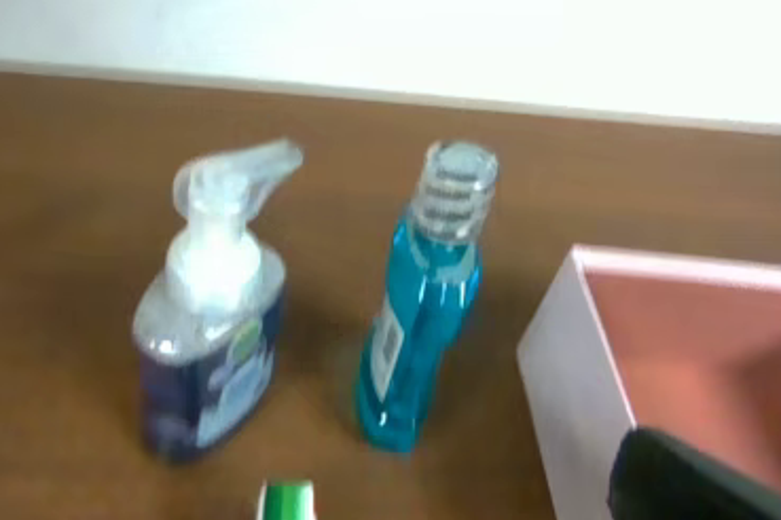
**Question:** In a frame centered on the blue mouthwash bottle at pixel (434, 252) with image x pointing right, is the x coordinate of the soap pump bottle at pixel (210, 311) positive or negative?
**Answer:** Negative

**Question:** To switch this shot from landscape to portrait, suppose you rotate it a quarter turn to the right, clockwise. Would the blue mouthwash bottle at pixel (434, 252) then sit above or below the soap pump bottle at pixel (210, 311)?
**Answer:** Below

